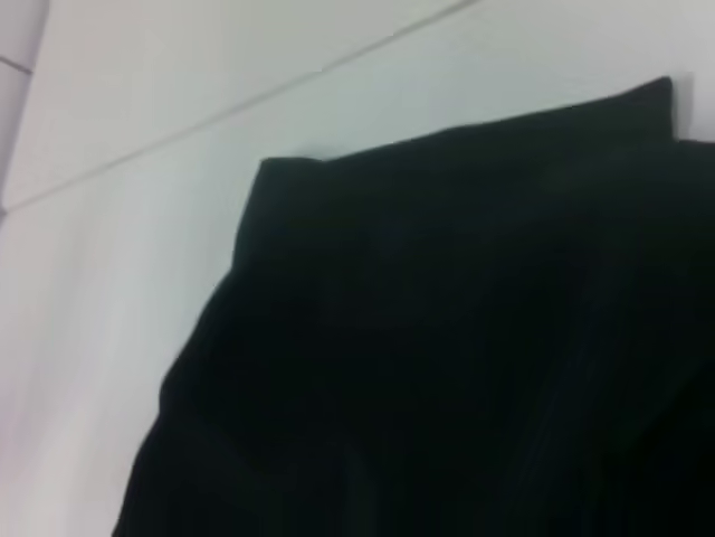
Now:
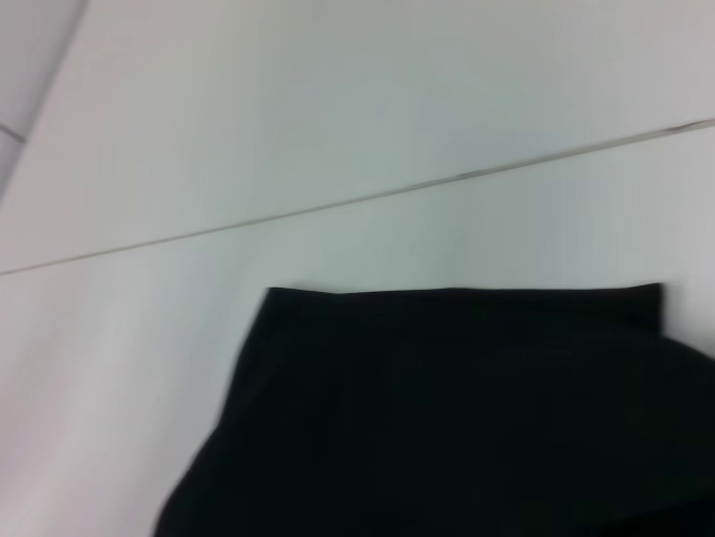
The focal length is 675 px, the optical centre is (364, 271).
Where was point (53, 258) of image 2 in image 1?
[61, 180]
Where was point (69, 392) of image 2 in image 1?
[90, 302]
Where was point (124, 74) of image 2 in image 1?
out of view
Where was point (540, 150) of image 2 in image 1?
out of view
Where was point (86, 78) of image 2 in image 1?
out of view
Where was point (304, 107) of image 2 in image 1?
out of view
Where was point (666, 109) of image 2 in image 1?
out of view
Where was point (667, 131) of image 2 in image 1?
out of view
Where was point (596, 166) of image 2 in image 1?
out of view
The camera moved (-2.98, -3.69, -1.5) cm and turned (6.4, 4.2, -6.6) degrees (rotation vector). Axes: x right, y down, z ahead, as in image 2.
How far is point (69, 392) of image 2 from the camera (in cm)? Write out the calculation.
In image 1: (90, 302)
Lens distortion: small
With the camera's turn undone = (90, 302) rotated by (-6.4, -4.2, 6.6) degrees = (21, 344)
Shift in x = 21 - 69 = -48 px
Pixels from centre = 21 - 364 = -343 px
Depth = (focal length · move right - pixels from centre · move ahead) / shift = (675 · (-2.98) - (-343) · (-1.5)) / (-48) = (-2011.5 - 514.5) / (-48) = -2526 / (-48) = 52.6 cm
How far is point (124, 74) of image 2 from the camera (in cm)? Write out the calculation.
In image 1: out of view, so can't triangulate
Estimated depth ≈ 72.7 cm
